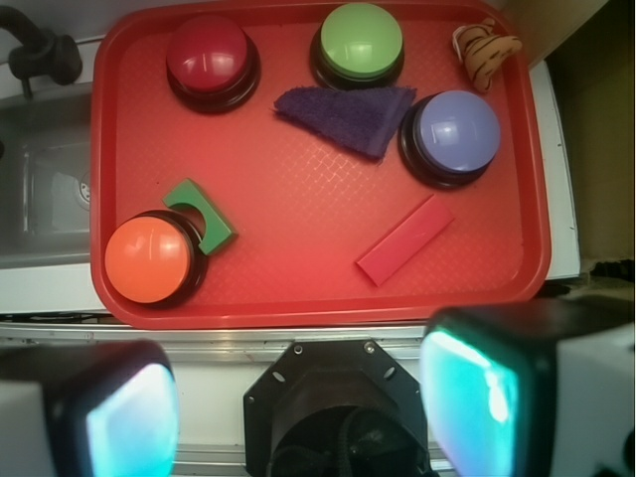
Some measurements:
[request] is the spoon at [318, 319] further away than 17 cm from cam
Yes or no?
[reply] This image doesn't seem to have a spoon in it.
[request] Let me know the depth of the red tray at [298, 298]. I need it in centimetres.
[reply] About 29.8 cm
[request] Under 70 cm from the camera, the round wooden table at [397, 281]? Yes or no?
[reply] I can't find the round wooden table in this picture.
[request] Where in the image can you see a red button?
[reply] [208, 58]
